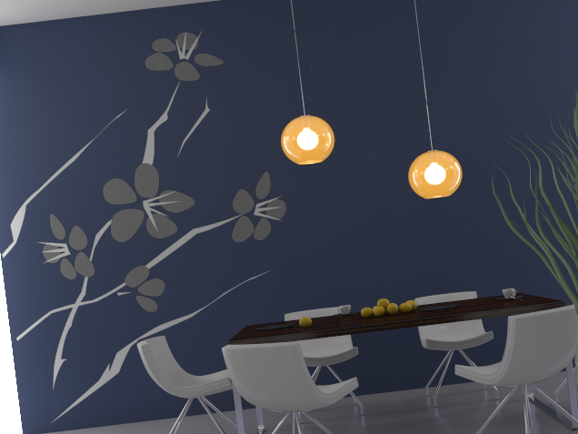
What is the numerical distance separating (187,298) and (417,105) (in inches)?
101

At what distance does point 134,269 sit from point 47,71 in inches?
72.6

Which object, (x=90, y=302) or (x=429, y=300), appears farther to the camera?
(x=90, y=302)

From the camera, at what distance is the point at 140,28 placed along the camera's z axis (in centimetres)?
708

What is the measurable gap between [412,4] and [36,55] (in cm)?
324

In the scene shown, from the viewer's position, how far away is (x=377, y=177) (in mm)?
6915

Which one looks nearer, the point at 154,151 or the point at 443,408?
the point at 443,408

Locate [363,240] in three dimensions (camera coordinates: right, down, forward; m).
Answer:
(0.64, 0.20, 6.89)

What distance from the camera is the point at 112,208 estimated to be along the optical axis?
7.02m

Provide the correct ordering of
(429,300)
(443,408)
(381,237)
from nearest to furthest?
(443,408) → (429,300) → (381,237)

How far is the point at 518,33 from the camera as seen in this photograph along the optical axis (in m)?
6.92

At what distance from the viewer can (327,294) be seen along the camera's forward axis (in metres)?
6.89

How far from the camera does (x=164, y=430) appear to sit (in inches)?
251

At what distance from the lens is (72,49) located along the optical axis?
7.10 m

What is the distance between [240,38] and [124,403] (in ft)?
10.7

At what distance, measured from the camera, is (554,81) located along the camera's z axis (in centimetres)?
688

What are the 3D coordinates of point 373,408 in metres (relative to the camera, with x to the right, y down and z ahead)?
(0.66, 1.49, 6.21)

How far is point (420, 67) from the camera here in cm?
694

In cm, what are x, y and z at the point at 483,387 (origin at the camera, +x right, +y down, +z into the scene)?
(160, 140, 649)

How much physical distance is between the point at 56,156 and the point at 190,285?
1.58 m

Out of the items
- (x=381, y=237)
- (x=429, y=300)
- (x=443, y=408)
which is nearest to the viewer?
(x=443, y=408)

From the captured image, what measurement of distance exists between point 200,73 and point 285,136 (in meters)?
1.98
